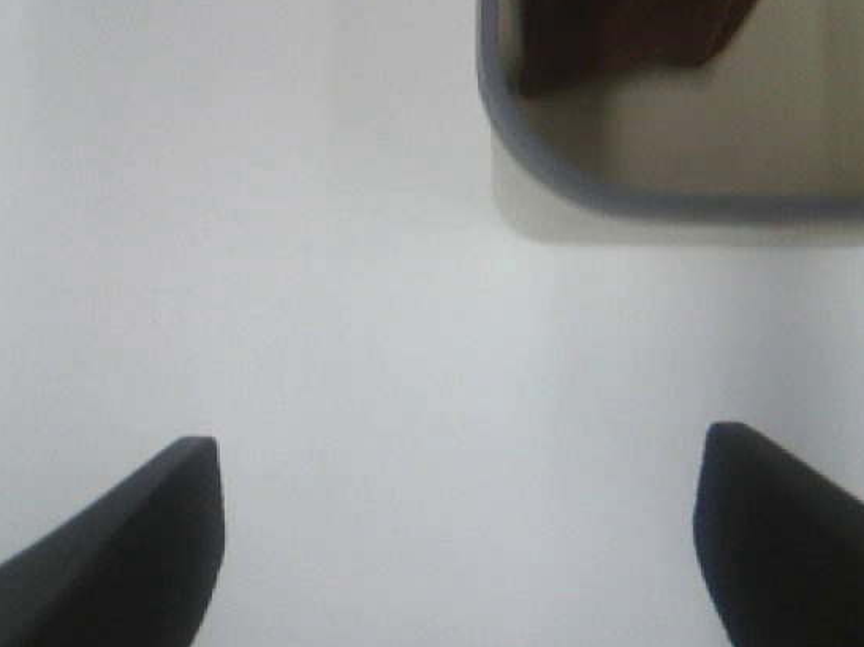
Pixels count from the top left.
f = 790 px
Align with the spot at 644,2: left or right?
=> Right.
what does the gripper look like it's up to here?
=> it seems to be moving something dark brown into or out of a bin.
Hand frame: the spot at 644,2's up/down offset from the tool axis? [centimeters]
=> 6.1 cm up.
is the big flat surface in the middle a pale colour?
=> yes, it's whitish
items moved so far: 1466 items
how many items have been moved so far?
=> 1466 items
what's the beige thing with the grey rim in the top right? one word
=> bin
